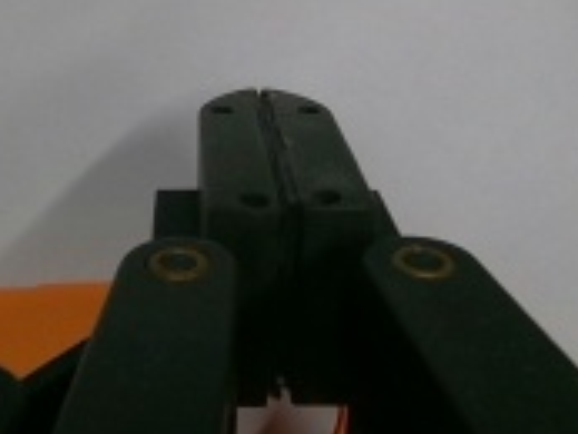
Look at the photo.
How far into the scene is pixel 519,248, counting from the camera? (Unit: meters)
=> About 0.130 meters.
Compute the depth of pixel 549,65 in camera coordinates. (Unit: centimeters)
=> About 14.0 centimeters.
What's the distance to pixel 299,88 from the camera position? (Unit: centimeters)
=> About 12.4 centimeters.
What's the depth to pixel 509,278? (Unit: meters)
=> About 0.128 meters.
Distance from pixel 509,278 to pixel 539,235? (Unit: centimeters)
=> About 1.0 centimeters.
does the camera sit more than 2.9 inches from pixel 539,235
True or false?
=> True.
